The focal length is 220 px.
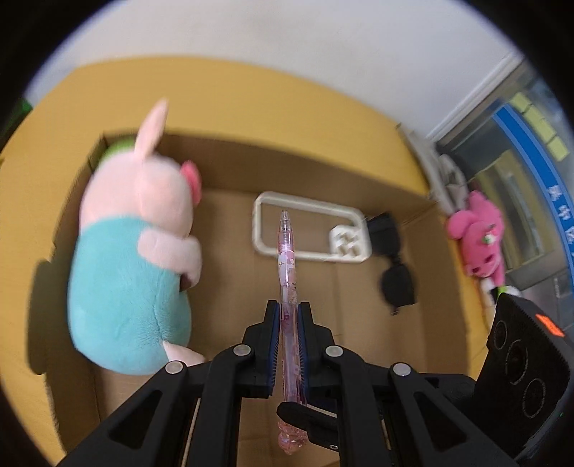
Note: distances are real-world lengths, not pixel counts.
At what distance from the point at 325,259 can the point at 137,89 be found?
479 millimetres

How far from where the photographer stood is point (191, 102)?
0.306 meters

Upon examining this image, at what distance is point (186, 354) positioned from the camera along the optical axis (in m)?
0.106

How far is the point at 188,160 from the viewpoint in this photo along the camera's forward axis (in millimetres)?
189

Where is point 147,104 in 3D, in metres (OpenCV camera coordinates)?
(-0.248, -0.253, 0.269)

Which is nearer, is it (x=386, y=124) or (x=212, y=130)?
(x=212, y=130)

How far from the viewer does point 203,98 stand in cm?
32.0

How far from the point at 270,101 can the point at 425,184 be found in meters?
0.455

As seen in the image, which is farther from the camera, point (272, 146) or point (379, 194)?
point (379, 194)

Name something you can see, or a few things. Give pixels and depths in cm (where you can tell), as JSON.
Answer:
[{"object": "cardboard box", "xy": [358, 168]}, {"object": "blue sign band", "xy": [538, 172]}, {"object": "white phone case", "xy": [312, 230], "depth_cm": 27.1}, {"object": "pink pen", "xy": [287, 272], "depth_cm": 13.1}, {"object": "pig plush", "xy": [132, 259], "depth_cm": 9.8}]

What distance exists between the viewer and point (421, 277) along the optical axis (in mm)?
311

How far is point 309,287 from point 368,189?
5.69 inches

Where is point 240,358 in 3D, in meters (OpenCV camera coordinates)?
(-0.017, 0.041, 0.073)

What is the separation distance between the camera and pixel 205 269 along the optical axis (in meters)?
0.204

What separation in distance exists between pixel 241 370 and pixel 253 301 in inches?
5.60

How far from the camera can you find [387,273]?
27.4 cm

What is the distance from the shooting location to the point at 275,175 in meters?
0.230

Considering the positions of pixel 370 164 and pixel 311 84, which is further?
pixel 311 84
